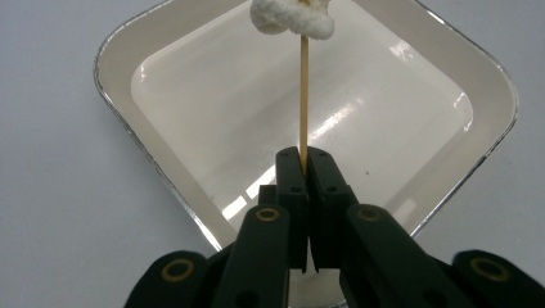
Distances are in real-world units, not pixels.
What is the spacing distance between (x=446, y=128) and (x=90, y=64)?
0.18 m

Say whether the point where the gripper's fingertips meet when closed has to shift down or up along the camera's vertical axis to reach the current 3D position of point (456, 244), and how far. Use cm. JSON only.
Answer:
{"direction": "down", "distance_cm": 3.1}

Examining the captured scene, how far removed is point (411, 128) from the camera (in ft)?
0.44

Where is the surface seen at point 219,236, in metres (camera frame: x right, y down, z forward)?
(-0.021, 0.032, 0.109)

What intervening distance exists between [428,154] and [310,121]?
0.06 metres

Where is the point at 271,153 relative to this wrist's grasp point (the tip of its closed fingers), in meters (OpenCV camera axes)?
(-0.010, -0.008, 0.013)

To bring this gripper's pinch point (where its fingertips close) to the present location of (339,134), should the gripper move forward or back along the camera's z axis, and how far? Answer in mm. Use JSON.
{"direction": "forward", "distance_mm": 18}

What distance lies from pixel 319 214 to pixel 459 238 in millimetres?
83

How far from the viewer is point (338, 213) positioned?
0.238ft

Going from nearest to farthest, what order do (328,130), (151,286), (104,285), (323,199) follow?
(151,286)
(323,199)
(104,285)
(328,130)

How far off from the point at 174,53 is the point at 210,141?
0.178 ft

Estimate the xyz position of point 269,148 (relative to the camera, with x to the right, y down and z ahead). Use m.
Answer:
(-0.002, -0.003, 0.127)

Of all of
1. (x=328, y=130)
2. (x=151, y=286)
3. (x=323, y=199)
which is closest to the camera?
(x=151, y=286)

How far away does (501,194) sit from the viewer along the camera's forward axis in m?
0.13

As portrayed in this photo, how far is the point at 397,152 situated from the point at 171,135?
0.10 metres

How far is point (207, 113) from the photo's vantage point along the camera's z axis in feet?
0.43

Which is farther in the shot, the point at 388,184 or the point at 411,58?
the point at 411,58

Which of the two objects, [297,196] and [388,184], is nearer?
[297,196]

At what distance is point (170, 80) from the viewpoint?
13.8 centimetres

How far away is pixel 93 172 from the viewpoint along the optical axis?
0.397ft

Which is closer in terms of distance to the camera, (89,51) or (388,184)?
(388,184)

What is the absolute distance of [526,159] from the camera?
0.441 feet

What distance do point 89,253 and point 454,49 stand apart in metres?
0.19

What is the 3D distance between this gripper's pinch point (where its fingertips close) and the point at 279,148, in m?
0.02

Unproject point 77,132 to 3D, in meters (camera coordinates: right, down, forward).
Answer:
(-0.090, -0.010, 0.128)

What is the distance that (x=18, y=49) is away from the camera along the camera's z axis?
143 mm

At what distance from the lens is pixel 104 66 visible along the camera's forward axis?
0.12 meters
